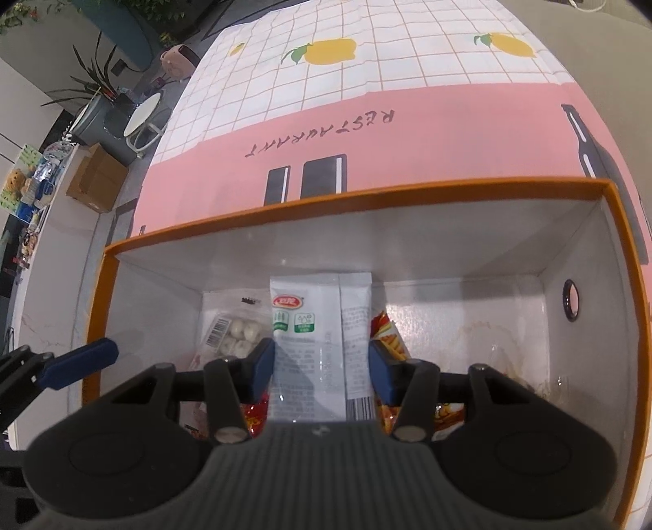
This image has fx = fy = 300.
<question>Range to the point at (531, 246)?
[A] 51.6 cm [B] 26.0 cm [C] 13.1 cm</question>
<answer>C</answer>
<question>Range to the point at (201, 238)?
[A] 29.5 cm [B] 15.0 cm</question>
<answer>B</answer>
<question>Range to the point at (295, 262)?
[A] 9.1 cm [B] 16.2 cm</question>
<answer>B</answer>
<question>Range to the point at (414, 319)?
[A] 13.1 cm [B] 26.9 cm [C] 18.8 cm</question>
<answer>C</answer>
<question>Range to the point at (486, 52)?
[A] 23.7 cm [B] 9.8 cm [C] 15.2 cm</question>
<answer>A</answer>
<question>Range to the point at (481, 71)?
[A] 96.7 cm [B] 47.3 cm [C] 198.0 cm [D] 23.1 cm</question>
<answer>D</answer>
